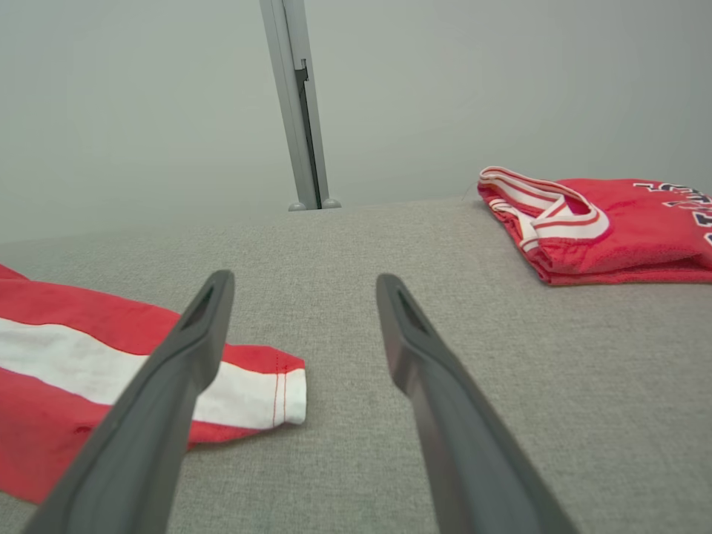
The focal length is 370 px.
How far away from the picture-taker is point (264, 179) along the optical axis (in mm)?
711

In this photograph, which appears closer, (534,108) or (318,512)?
(318,512)

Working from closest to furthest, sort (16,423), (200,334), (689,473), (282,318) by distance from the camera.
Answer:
(200,334) → (16,423) → (689,473) → (282,318)

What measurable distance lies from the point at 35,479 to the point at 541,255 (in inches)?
13.60

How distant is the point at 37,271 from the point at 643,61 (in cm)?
89.4

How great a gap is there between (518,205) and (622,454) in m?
0.232

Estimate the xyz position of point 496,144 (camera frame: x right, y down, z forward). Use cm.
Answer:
(24.5, -21.8, 67.4)

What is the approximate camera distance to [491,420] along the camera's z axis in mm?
68

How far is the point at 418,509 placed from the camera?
0.562 ft

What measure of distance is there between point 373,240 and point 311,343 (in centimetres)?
14.5

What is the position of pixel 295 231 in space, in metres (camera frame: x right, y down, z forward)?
(-0.068, -0.041, 0.394)

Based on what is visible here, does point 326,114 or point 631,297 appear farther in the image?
point 326,114

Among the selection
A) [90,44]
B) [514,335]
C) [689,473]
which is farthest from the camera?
[90,44]

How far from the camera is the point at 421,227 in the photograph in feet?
1.250

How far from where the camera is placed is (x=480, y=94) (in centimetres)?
62.5

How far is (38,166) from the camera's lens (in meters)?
0.698

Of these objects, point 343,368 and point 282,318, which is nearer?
point 343,368

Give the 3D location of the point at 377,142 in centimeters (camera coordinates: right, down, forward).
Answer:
(3.6, -23.1, 67.4)

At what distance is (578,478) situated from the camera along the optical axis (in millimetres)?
180

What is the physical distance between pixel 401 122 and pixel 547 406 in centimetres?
55.5

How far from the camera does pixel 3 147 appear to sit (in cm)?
67.3

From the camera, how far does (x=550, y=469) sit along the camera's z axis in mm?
183

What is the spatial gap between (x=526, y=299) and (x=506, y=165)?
491 mm
